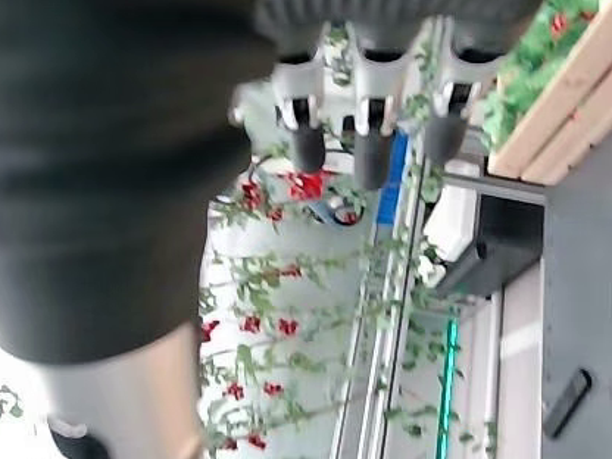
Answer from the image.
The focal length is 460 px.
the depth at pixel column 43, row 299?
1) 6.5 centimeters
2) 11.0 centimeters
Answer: 1
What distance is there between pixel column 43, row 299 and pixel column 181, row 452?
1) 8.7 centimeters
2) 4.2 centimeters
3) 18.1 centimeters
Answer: 2
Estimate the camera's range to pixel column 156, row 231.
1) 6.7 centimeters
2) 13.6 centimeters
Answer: 1
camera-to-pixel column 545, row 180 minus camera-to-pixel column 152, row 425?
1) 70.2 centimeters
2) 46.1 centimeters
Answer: 1
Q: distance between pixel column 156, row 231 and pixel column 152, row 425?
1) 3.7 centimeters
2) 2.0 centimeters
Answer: 1
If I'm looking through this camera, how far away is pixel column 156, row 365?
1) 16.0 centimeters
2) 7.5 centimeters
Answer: 2
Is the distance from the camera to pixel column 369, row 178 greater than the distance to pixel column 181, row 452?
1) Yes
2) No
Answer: 1
